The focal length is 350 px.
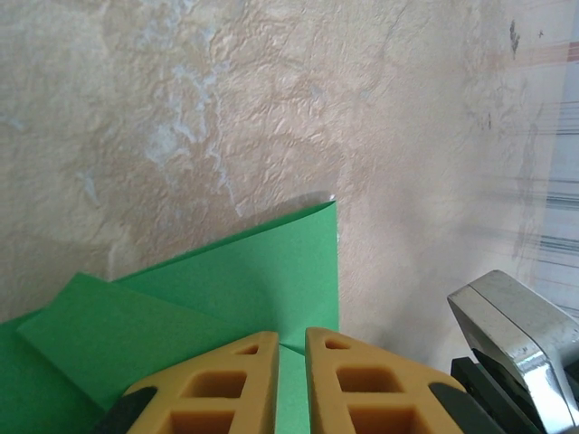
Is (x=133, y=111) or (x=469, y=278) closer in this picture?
(x=133, y=111)

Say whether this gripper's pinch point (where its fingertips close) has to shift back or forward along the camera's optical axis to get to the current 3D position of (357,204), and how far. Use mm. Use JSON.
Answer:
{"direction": "forward", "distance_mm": 30}

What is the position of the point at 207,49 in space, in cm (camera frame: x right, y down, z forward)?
(-1.6, -3.4, 7.2)

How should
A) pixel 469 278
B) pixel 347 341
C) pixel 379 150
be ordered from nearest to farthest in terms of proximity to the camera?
pixel 347 341, pixel 379 150, pixel 469 278

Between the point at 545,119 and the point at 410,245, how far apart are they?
1.246 ft

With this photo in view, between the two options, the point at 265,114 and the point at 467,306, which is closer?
the point at 265,114

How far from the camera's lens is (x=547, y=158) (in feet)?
1.560

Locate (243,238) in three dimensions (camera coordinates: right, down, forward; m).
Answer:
(-0.010, 0.005, 0.082)

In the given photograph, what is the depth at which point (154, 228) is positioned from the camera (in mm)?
69

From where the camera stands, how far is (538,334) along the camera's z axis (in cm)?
10.7

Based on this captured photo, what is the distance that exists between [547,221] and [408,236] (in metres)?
0.549

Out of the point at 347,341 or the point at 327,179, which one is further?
the point at 327,179

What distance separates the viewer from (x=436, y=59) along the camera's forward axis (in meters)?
0.157

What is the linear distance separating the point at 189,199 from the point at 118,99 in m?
0.023

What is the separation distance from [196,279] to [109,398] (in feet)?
0.083

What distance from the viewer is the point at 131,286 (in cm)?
6.5

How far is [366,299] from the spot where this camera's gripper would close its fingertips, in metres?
0.055

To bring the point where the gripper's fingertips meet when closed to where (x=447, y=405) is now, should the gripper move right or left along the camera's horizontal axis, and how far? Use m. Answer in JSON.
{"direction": "right", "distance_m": 0.025}

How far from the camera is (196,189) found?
75 millimetres

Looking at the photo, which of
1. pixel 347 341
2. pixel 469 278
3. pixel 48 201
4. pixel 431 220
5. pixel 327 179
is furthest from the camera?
pixel 469 278

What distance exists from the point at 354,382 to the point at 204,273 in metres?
0.039

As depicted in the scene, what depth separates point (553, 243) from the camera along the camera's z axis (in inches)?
22.42

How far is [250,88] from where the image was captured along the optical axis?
8.2cm

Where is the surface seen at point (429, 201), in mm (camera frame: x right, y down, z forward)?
(71, -7, 174)

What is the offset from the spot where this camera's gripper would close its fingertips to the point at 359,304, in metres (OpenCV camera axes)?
(0.028, 0.000, 0.042)

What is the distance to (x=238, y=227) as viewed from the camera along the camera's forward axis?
3.36 inches
